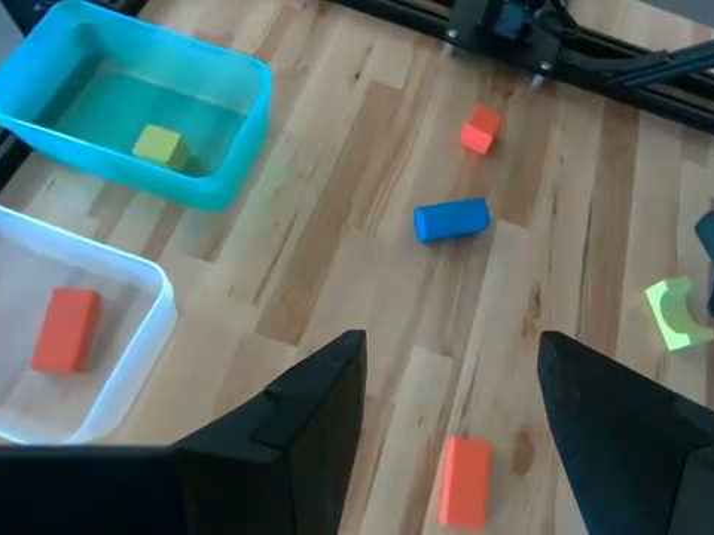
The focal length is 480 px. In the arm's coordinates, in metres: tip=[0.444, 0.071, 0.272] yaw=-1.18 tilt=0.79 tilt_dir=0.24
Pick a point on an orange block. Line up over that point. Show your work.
Orange block: pixel (66, 327)
Going straight down, the gripper lands at: (375, 451)
Error right in the image ≈ -0.226 m
Error up in the image ≈ 0.078 m
Image right, in the arm's axes = (cos(yaw), sin(yaw)) = (cos(-1.18), sin(-1.18)) = (0.381, -0.925)
Image up, in the arm's axes = (-sin(yaw), cos(yaw)) = (0.925, 0.381)
Move = error right × image right + error up × image up = -0.226 × (0.381, -0.925) + 0.078 × (0.925, 0.381) = (-0.014, 0.239) m
Target = tip + move = (0.444, 0.071) + (-0.014, 0.239) = (0.430, 0.310) m
Distance to move = √((-0.014)² + 0.239²) = 0.239 m
Lined up to begin with (within 0.02 m)? 0.239 ≥ 0.02, so no
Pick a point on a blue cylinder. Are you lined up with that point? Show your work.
Blue cylinder: pixel (449, 220)
Going straight down, the gripper lands at: (375, 451)
Error right in the image ≈ 0.056 m
Error up in the image ≈ 0.188 m
Image right, in the arm's axes = (cos(yaw), sin(yaw)) = (cos(-1.18), sin(-1.18)) = (0.381, -0.925)
Image up, in the arm's axes = (-sin(yaw), cos(yaw)) = (0.925, 0.381)
Move = error right × image right + error up × image up = 0.056 × (0.381, -0.925) + 0.188 × (0.925, 0.381) = (0.195, 0.020) m
Target = tip + move = (0.444, 0.071) + (0.195, 0.020) = (0.639, 0.091) m
Distance to move = √(0.195² + 0.020²) = 0.196 m
Lined up (within 0.02 m)? 0.196 ≥ 0.02, so no
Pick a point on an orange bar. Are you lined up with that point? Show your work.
Orange bar: pixel (461, 479)
Going straight down, the gripper lands at: (375, 451)
Error right in the image ≈ 0.064 m
Error up in the image ≈ -0.019 m
Image right, in the arm's axes = (cos(yaw), sin(yaw)) = (cos(-1.18), sin(-1.18)) = (0.381, -0.925)
Image up, in the arm's axes = (-sin(yaw), cos(yaw)) = (0.925, 0.381)
Move = error right × image right + error up × image up = 0.064 × (0.381, -0.925) + (-0.019) × (0.925, 0.381) = (0.007, -0.066) m
Target = tip + move = (0.444, 0.071) + (0.007, -0.066) = (0.451, 0.005) m
Distance to move = √(0.007² + (-0.066)²) = 0.066 m
Lined up (within 0.02 m)? 0.066 ≥ 0.02, so no
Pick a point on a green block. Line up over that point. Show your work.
Green block: pixel (158, 144)
Going straight down, the gripper lands at: (375, 451)
Error right in the image ≈ -0.190 m
Error up in the image ≈ 0.231 m
Image right, in the arm's axes = (cos(yaw), sin(yaw)) = (cos(-1.18), sin(-1.18)) = (0.381, -0.925)
Image up, in the arm's axes = (-sin(yaw), cos(yaw)) = (0.925, 0.381)
Move = error right × image right + error up × image up = -0.190 × (0.381, -0.925) + 0.231 × (0.925, 0.381) = (0.141, 0.264) m
Target = tip + move = (0.444, 0.071) + (0.141, 0.264) = (0.585, 0.335) m
Distance to move = √(0.141² + 0.264²) = 0.299 m
Lined up to begin with (within 0.02 m)? 0.299 ≥ 0.02, so no
